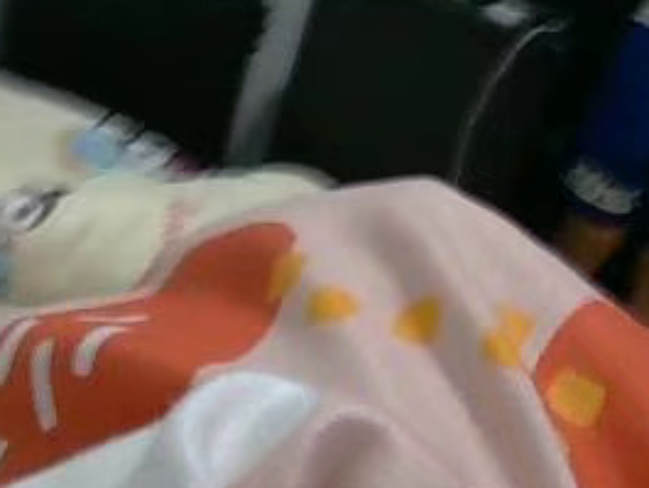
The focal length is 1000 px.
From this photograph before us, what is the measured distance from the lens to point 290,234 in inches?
6.42

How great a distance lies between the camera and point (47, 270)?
3.565 feet

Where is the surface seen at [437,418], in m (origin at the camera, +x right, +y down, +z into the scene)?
(0.015, 0.024, 0.134)

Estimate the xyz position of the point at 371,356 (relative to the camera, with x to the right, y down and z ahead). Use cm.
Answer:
(0.6, 1.6, 13.8)

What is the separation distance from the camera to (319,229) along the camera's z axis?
0.538 feet

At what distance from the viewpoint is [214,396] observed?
80mm

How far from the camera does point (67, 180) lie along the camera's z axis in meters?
1.34

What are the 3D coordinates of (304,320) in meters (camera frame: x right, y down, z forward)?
(-0.003, 0.011, 0.147)

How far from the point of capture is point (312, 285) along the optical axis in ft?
0.50

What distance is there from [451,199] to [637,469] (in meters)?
0.05

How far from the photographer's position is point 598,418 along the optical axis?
143mm

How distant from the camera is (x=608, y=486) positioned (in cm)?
13.7

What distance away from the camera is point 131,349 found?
0.12 metres
